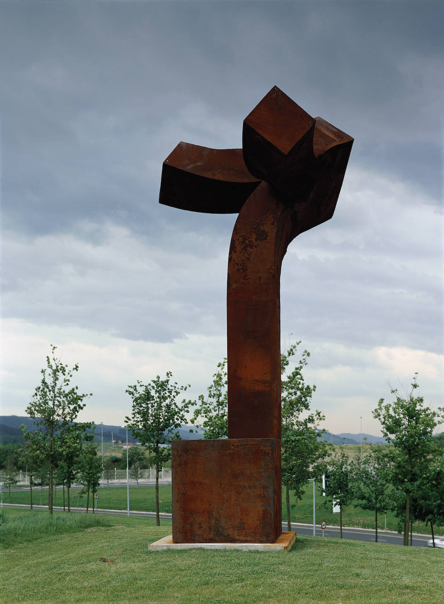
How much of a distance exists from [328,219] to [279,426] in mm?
5739

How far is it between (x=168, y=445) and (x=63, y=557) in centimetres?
1722

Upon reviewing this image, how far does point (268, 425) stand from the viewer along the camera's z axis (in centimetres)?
1012

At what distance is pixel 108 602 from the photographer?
6.51 metres

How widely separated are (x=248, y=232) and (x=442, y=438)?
19.3 m

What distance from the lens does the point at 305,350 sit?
2562 cm

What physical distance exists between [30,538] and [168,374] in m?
11.7

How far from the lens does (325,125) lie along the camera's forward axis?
11.8 metres

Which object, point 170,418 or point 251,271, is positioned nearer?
point 251,271

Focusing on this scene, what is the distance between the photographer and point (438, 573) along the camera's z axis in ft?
26.0

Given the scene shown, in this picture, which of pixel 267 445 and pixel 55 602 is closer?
pixel 55 602

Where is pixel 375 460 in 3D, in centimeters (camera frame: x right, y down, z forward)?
(906, 933, 3088)

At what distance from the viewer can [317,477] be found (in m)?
27.3

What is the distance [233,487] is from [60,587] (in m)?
3.18

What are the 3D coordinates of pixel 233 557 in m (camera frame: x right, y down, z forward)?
(0.19, 4.06, 8.31)

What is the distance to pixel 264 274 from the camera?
10656mm

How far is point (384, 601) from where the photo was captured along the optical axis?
6188 mm

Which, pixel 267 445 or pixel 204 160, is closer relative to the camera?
pixel 267 445

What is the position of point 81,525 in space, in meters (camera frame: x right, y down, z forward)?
(-4.29, 6.83, 15.94)

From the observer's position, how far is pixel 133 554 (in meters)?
9.26

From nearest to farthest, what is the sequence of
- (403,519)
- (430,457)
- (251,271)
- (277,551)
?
(277,551) < (251,271) < (430,457) < (403,519)

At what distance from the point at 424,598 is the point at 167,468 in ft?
207

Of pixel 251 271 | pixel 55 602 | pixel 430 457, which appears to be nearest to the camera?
pixel 55 602
